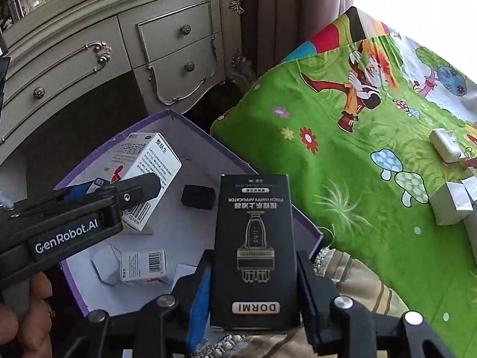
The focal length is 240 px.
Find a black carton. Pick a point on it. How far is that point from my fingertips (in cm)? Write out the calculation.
Where the fingertips would meet: at (258, 258), depth ~ 12.9 cm
Black carton: at (253, 277), depth ~ 9.6 cm
Forward = object depth - fingertip depth = 9.6 - 12.9 = -3.3 cm
Right of the fingertips ~ -0.2 cm
Down from the fingertips ~ -0.1 cm
Distance = sqrt(forward**2 + right**2 + down**2) = sqrt((-3.3)**2 + (-0.2)**2 + (-0.1)**2) = 3.3 cm
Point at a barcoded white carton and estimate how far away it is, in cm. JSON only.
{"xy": [142, 153], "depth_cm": 15.6}
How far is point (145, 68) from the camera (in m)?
0.477
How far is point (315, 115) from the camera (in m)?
0.313
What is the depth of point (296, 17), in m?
0.526
